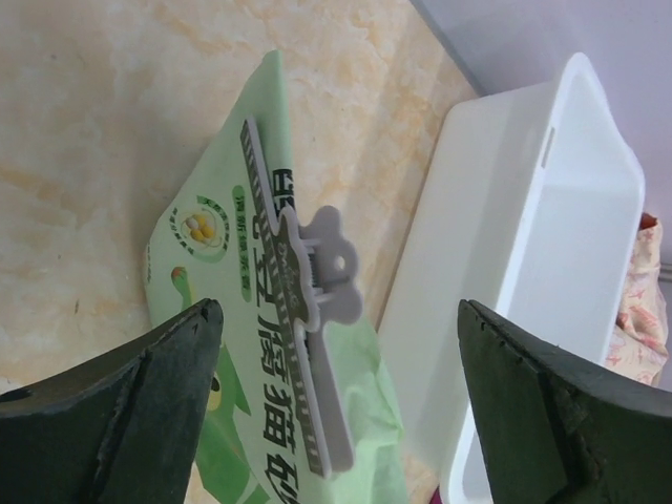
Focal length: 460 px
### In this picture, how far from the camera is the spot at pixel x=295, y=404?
About 18.1 cm.

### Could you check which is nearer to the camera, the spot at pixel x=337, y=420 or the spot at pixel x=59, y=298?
The spot at pixel x=337, y=420.

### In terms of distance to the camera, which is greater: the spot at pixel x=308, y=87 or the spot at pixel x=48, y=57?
The spot at pixel x=308, y=87.

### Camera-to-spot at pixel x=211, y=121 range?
About 33.7 cm.

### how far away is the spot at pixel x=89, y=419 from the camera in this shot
About 7.0 cm.

